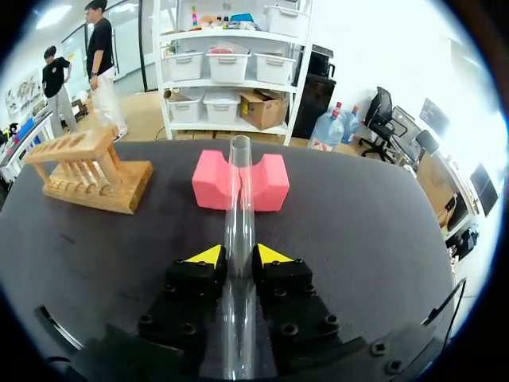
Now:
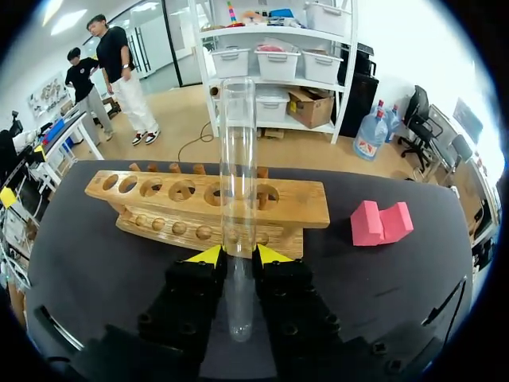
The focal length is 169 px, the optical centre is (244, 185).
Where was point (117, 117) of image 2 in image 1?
[83, 120]
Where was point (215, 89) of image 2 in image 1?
[169, 92]
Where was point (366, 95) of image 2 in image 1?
[324, 97]
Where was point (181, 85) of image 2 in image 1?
[146, 90]
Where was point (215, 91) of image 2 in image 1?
[168, 94]
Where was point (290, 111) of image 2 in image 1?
[242, 114]
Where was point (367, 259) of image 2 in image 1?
[216, 226]
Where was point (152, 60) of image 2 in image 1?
[121, 63]
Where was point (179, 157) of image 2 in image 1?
hidden
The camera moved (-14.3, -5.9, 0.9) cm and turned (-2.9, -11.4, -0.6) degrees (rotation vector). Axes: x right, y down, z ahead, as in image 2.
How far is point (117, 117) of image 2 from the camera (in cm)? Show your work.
In image 1: (83, 120)
Lens distortion: too large to triangulate
Depth by eye ≈ 246.6 cm
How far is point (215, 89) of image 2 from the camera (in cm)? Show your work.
In image 1: (169, 92)
Lens distortion: too large to triangulate
Depth by eye ≈ 116.2 cm
